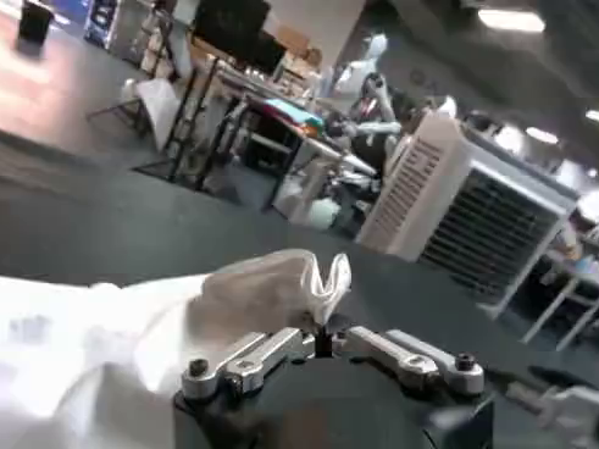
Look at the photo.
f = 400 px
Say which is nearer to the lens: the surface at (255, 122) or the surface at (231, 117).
the surface at (231, 117)
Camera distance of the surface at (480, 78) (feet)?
20.9 feet
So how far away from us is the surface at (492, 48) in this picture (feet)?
20.4 feet
